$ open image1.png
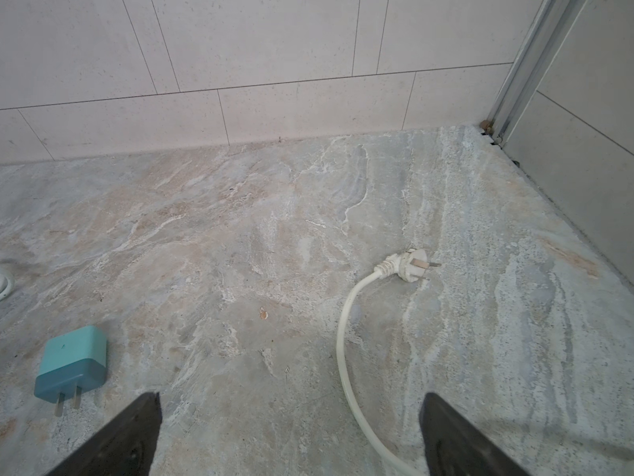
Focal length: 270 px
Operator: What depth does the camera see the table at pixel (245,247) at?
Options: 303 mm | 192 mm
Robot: 303 mm
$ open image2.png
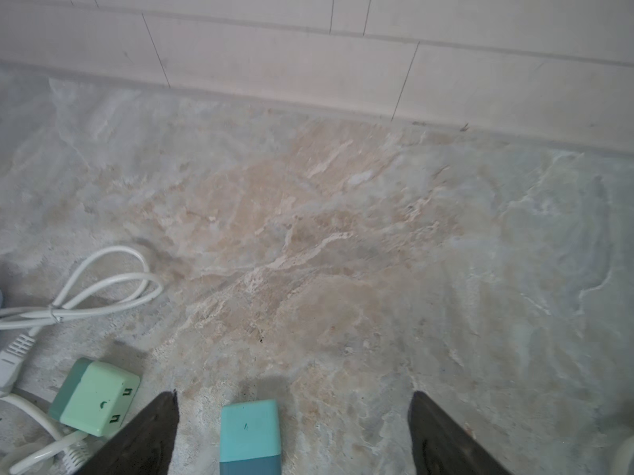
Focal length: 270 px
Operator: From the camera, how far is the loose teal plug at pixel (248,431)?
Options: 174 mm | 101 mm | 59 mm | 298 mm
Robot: 174 mm
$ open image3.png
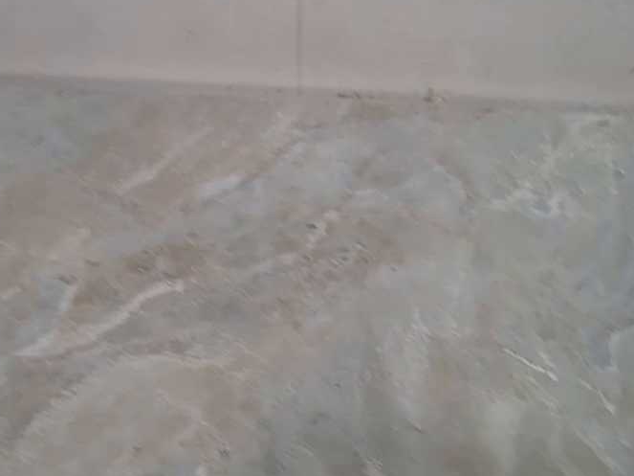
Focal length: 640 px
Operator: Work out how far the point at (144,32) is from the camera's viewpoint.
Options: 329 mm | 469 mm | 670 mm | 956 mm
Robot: 469 mm
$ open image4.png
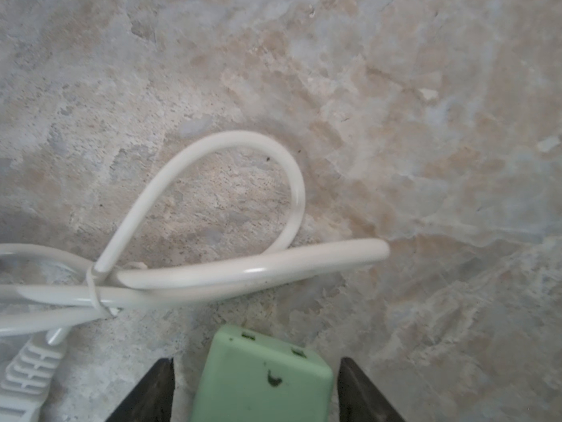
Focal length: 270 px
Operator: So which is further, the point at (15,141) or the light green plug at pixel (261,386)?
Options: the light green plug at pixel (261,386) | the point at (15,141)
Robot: the point at (15,141)
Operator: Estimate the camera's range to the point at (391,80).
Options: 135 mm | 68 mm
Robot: 135 mm
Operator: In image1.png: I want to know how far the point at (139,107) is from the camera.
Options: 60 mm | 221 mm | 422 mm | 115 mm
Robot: 422 mm
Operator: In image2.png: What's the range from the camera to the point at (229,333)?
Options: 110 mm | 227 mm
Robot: 227 mm
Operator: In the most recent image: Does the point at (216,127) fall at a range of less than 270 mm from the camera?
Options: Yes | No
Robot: Yes
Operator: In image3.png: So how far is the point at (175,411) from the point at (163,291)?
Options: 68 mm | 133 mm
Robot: 68 mm
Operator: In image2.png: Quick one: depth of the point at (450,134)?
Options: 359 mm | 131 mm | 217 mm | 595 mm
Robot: 359 mm
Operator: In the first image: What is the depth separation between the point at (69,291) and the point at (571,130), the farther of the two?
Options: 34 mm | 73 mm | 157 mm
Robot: 157 mm
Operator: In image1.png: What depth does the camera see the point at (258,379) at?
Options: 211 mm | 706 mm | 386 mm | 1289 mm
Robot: 211 mm
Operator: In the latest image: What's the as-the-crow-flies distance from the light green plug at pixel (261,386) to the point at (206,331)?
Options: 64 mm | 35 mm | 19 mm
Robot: 35 mm
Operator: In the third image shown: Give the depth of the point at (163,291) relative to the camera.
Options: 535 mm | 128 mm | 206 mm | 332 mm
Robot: 332 mm
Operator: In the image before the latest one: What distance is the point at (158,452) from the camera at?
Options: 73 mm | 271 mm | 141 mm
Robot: 271 mm
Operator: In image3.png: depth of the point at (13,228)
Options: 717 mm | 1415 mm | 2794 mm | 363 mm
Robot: 363 mm
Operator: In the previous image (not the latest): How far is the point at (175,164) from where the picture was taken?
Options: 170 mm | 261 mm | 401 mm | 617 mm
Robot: 401 mm
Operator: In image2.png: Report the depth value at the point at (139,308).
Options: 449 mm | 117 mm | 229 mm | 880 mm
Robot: 229 mm
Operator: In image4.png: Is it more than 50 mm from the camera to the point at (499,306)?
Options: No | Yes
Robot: Yes
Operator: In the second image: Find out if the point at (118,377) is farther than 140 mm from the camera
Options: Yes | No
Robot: Yes
